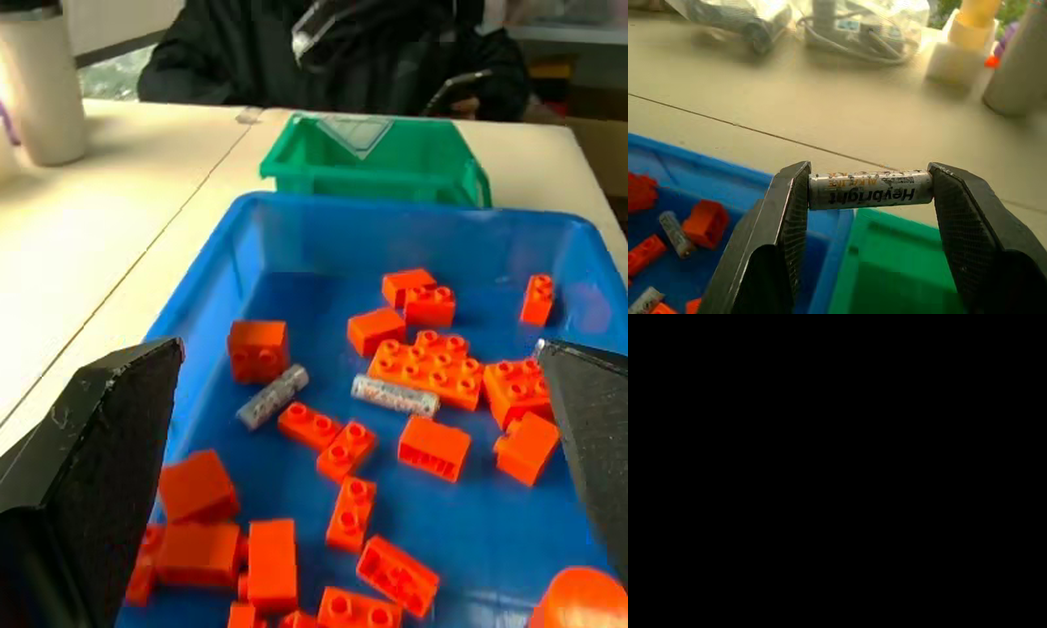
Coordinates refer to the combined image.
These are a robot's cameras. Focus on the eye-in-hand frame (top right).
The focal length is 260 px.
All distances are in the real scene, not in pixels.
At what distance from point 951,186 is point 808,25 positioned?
392 mm

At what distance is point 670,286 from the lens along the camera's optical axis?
19.6 cm

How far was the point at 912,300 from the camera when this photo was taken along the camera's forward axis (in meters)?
0.180

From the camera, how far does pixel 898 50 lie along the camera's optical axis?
0.420m

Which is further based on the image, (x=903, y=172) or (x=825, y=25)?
(x=825, y=25)

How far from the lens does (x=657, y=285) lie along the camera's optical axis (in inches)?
7.72

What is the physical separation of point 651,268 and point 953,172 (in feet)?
0.771

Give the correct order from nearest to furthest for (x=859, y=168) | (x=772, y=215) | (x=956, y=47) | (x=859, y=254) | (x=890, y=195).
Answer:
1. (x=772, y=215)
2. (x=890, y=195)
3. (x=859, y=254)
4. (x=859, y=168)
5. (x=956, y=47)

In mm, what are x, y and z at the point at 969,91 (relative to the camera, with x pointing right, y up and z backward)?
(198, 95, -377)

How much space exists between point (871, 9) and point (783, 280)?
1.334ft

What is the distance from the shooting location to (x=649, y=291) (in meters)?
0.183

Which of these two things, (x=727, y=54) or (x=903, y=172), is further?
(x=727, y=54)

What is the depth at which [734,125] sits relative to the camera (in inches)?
12.45

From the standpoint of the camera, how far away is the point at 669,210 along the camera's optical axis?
0.233 m

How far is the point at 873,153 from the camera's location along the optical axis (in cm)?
29.5

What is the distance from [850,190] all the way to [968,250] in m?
0.042

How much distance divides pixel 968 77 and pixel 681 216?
40.8 centimetres

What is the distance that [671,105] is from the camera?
336 mm

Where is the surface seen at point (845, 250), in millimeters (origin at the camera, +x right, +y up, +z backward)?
(6, -57, -157)

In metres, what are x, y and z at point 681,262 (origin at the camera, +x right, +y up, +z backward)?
(-0.124, -0.086, -0.206)

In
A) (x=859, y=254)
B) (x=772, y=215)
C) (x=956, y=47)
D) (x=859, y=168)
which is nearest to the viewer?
(x=772, y=215)

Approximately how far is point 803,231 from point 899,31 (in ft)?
1.343
